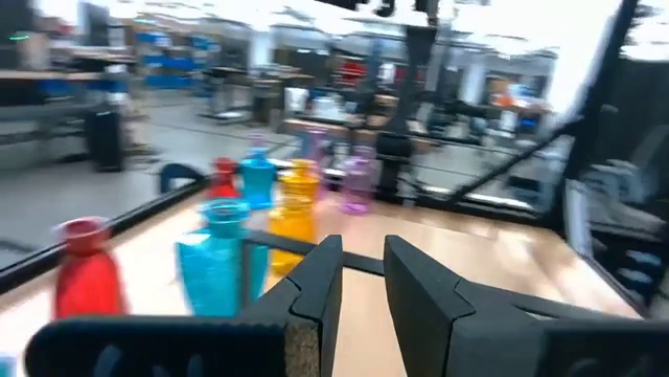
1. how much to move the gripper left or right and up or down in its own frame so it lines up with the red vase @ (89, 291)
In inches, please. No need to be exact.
The alignment correction needed for the red vase @ (89, 291) in the gripper's frame is 9 in to the left and 5 in down.
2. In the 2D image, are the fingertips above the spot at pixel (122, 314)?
Yes.
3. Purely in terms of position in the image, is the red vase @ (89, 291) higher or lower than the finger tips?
In the image, the red vase @ (89, 291) appears lower than the finger tips.
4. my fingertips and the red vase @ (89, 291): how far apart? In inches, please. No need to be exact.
Straight-line range from the fingertips to the red vase @ (89, 291): 11 in.
